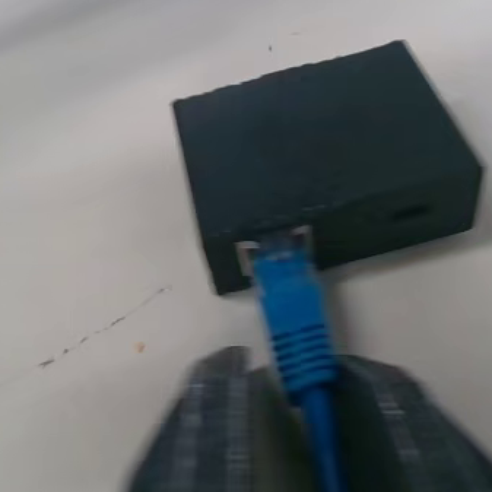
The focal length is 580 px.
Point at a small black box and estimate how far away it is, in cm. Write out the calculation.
Position in the image: (346, 146)
Edges: (193, 197), (458, 129)
Apparent span = √((458 - 193)² + (197 - 129)²) = 274 px
Physical span ≈ 5.2 cm
Depth = focal length × physical span / apparent span = 580 × 5.2 / 274 = 11.0 cm
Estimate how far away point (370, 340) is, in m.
0.109
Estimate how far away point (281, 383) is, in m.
0.099
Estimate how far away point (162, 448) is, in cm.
6.9
